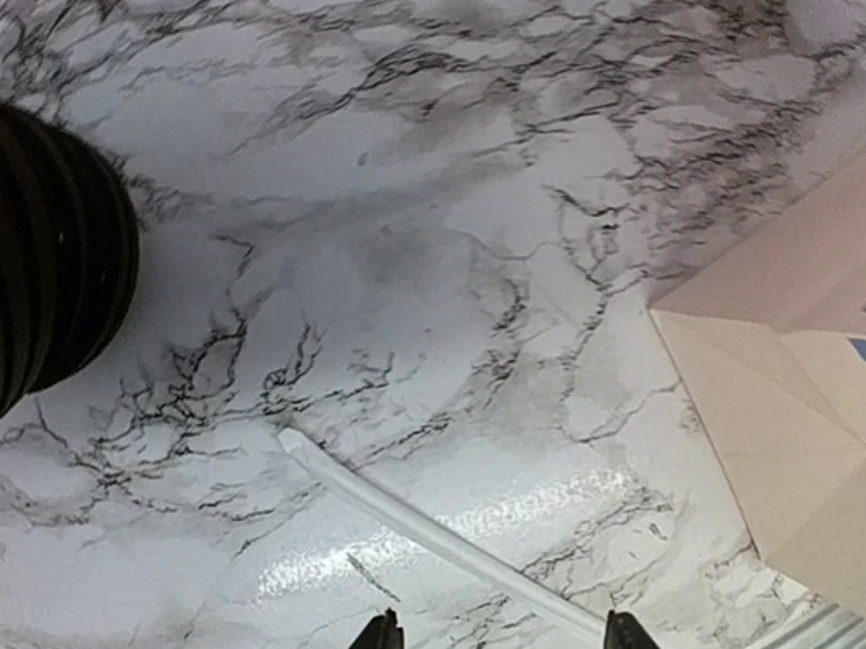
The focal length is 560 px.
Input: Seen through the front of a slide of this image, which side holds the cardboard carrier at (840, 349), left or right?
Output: Right.
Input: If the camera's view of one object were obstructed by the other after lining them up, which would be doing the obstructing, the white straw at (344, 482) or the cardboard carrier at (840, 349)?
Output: The cardboard carrier.
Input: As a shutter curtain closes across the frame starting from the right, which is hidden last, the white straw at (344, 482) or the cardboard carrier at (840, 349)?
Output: The white straw.
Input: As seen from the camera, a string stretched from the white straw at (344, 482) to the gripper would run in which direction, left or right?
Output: Right.
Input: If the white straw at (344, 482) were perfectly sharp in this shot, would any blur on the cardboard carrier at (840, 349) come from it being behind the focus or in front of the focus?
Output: In front of the focus.
